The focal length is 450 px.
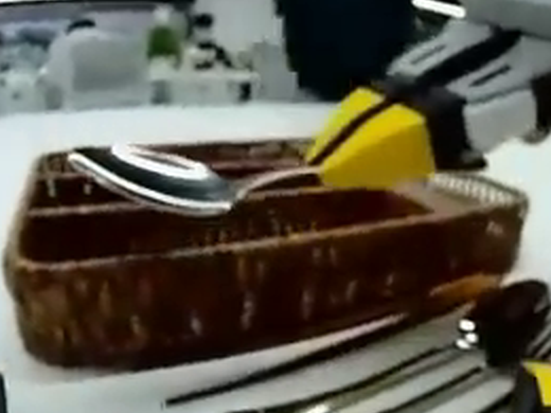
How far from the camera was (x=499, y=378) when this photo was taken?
7.34 inches

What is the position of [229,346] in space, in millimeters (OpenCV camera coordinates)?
(-21, 68, 211)

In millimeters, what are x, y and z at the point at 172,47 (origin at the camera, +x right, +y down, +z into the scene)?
(-679, -1064, 2819)

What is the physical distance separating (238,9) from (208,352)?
372.6 cm

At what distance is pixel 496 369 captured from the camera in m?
0.193

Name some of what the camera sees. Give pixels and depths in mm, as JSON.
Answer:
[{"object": "brown wicker tray", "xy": [242, 289], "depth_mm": 211}, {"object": "spoon", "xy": [160, 174], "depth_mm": 168}]

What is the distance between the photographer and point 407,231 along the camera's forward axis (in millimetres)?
246

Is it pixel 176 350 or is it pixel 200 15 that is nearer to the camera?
pixel 176 350

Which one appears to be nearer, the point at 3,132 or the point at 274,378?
the point at 274,378

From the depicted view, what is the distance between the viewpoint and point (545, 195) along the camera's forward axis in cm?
48.8

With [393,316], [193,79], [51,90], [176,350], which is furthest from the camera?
[193,79]

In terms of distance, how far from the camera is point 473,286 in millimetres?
270

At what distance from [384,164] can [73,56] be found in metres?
2.117

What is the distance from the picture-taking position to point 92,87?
201.5 centimetres

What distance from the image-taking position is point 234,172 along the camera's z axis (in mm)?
382

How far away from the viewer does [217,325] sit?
0.211 metres

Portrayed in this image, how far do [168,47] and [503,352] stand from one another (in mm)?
2960

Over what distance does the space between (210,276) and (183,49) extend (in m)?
2.913
